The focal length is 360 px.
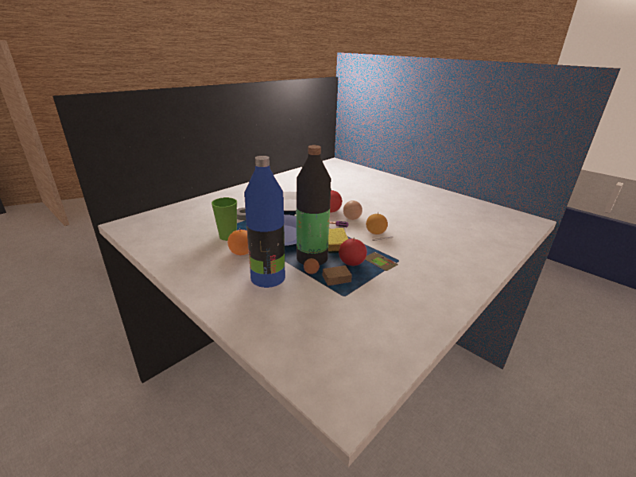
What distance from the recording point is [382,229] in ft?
3.641

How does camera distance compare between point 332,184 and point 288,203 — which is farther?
point 332,184

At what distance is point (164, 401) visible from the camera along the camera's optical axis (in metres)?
1.419

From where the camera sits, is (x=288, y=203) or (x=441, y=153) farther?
(x=441, y=153)

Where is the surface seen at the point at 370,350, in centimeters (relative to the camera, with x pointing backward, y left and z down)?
(-71.1, -10.3, 22.2)

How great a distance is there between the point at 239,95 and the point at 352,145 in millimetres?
629

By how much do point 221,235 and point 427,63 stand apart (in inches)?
40.12

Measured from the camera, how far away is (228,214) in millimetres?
1035

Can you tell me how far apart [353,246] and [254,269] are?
263 mm

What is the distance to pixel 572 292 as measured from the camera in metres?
2.119

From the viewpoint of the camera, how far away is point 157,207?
4.162 ft

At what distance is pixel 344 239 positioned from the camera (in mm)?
1042

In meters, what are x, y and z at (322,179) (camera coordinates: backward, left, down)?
(-0.865, -0.010, -0.142)

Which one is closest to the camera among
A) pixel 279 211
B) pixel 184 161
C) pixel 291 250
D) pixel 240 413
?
pixel 279 211

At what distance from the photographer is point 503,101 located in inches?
49.14

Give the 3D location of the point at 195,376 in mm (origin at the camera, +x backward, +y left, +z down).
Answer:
(-1530, 518, 586)

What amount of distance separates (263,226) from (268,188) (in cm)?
8.9

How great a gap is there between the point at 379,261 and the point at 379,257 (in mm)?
17

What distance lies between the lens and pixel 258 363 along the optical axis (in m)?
0.676

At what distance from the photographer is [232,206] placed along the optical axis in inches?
40.57

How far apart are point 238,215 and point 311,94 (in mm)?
734

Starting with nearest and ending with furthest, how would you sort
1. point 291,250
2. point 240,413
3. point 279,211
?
point 279,211
point 291,250
point 240,413

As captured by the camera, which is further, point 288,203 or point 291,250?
point 288,203
